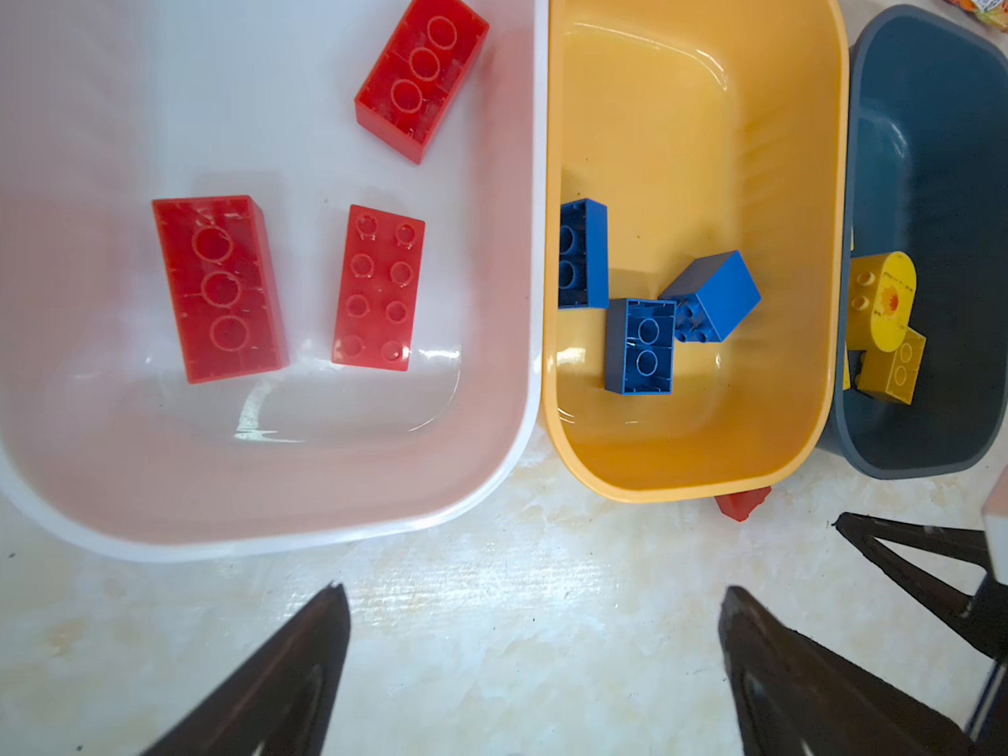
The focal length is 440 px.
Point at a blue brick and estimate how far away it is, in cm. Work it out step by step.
Position in the image: (639, 319)
Edge pixels: (606, 346), (673, 349)
Span in the image = √((673 - 606)² + (349 - 346)²) = 67 px
True span ≈ 3.7 cm
Depth = focal length · true span / span in the image = 440 · 3.7 / 67 = 24.3 cm
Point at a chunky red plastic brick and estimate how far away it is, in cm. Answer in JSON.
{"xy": [215, 248], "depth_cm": 16.7}
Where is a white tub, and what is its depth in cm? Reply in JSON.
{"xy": [133, 89], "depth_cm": 17.1}
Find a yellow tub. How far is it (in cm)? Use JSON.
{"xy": [700, 70], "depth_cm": 26.3}
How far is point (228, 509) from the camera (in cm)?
15.3
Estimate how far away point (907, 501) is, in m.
0.360
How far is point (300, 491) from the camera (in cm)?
16.9
